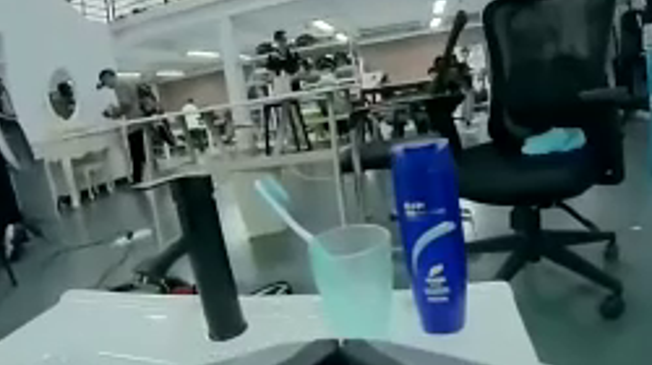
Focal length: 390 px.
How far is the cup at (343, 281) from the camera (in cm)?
34.9
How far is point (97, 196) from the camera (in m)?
3.767
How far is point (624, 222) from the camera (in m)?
1.487
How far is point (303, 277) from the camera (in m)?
1.587
